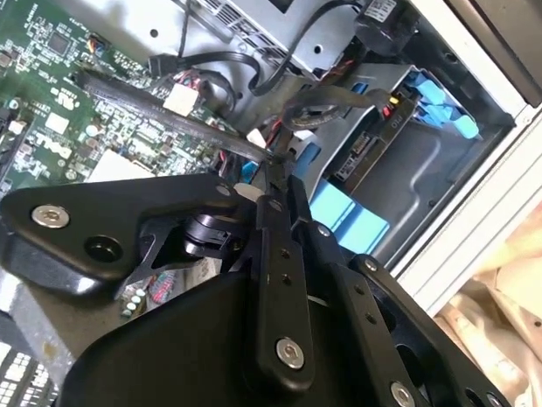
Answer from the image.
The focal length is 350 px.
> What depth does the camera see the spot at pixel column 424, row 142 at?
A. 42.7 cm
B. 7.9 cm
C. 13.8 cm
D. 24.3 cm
D.
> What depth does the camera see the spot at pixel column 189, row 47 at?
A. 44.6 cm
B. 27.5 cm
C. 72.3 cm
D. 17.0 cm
B.
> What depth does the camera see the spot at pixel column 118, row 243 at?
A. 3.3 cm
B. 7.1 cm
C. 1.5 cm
B.
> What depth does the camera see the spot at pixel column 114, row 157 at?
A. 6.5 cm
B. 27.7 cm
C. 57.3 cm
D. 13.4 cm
B.
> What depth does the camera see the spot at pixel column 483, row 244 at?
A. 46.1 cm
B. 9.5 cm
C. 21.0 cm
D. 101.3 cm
A.
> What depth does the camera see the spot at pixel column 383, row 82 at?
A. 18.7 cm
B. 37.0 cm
A.
